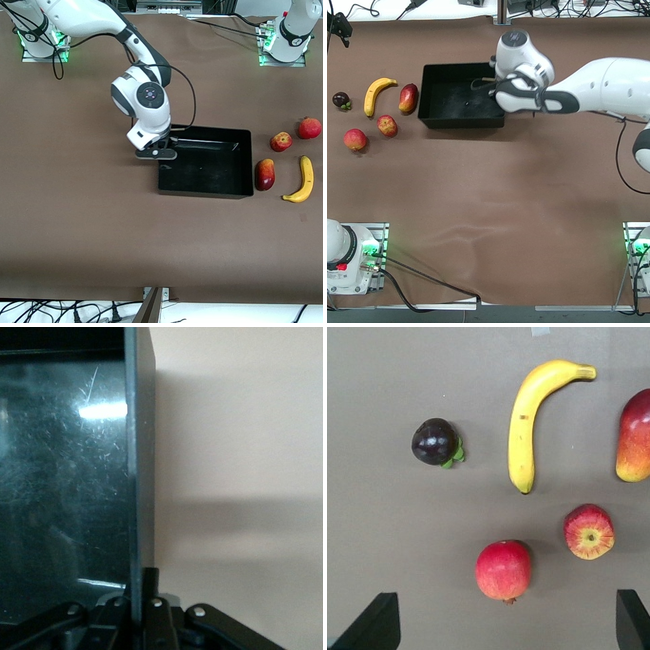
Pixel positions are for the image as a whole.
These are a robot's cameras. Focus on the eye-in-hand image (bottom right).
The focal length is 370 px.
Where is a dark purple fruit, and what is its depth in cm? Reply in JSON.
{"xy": [435, 442], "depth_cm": 46.7}
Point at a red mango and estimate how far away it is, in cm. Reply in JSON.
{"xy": [644, 434], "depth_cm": 44.0}
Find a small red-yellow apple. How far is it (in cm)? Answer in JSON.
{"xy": [589, 531], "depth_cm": 46.5}
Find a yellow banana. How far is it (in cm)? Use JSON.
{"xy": [523, 423], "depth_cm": 46.9}
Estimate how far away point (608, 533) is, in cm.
46.4
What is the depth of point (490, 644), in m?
0.57
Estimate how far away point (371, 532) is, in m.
0.55
